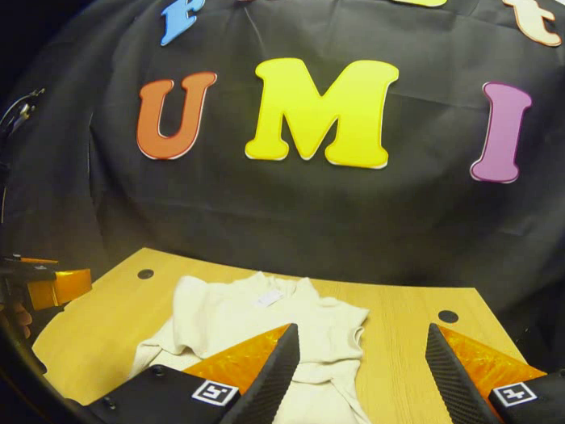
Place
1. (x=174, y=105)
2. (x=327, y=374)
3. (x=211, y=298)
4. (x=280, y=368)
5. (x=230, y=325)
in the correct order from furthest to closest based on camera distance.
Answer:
(x=174, y=105) → (x=211, y=298) → (x=230, y=325) → (x=327, y=374) → (x=280, y=368)

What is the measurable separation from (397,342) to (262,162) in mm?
574

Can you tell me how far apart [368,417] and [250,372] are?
13.59 inches

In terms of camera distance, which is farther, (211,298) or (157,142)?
(157,142)

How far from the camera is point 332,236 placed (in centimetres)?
66.0

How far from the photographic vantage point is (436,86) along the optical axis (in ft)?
1.566

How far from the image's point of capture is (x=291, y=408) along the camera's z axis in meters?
0.284

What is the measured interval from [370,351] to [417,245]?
347mm

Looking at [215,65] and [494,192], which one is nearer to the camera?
[494,192]

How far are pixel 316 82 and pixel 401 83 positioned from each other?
20.8cm

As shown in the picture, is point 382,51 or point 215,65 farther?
point 215,65

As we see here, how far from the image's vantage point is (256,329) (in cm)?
46.5

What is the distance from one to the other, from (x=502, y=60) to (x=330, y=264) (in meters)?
0.834

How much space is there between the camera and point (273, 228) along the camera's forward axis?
2.294 feet

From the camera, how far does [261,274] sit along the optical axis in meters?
0.699

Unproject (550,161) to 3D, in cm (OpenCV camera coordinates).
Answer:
(71.1, -18.3, 40.4)

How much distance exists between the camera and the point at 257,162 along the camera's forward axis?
66.1 centimetres

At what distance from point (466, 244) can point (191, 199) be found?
79.7 cm

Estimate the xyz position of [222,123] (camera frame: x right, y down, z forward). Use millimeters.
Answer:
(-180, -270, 662)

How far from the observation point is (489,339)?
36.5 centimetres

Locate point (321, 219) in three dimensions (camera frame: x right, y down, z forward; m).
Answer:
(0.100, 0.021, 0.653)

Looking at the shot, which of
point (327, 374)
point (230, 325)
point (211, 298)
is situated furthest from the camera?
point (211, 298)

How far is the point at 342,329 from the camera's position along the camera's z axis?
454 mm
